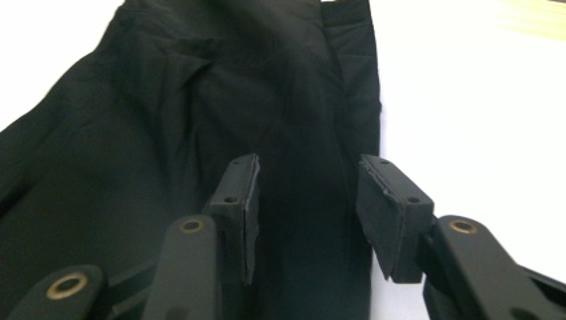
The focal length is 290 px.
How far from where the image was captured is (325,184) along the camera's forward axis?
0.388ft

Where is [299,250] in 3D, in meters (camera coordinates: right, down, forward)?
(0.006, 0.032, 0.102)

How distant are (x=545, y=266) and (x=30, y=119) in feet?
0.866

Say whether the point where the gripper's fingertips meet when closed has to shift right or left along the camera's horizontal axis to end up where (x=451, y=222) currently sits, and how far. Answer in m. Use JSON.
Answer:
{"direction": "right", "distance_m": 0.031}

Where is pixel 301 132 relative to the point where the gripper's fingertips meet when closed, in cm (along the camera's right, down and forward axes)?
(0.0, -2.0, 2.7)

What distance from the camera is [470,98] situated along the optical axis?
0.173m

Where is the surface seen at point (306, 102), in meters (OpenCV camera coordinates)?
(0.013, -0.030, 0.152)

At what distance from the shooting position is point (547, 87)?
17.6 cm

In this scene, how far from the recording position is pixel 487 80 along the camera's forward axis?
18.0 cm

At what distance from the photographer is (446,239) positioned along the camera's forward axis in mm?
62

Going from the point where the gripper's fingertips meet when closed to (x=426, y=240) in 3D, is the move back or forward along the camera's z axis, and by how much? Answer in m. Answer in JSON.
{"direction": "back", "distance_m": 0.044}

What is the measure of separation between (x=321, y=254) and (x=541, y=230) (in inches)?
4.24

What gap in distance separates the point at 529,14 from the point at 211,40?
0.784 feet

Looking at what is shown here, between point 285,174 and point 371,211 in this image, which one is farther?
point 285,174

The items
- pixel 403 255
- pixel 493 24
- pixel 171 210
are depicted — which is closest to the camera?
pixel 403 255

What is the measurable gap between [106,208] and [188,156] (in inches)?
1.58

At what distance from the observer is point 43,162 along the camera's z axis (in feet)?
0.446

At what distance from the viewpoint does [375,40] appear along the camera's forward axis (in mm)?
192

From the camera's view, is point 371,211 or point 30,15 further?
point 30,15

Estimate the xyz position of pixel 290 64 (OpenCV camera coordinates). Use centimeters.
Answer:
(0.5, -5.5, 16.8)

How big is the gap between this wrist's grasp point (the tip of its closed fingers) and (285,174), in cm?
1.7

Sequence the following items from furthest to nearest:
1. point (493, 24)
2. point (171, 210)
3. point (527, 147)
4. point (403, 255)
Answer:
point (493, 24) → point (527, 147) → point (171, 210) → point (403, 255)

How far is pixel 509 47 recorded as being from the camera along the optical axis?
0.646 ft

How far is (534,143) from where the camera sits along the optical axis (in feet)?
0.506

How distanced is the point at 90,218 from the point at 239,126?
0.077 meters

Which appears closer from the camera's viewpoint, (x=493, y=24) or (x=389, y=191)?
(x=389, y=191)
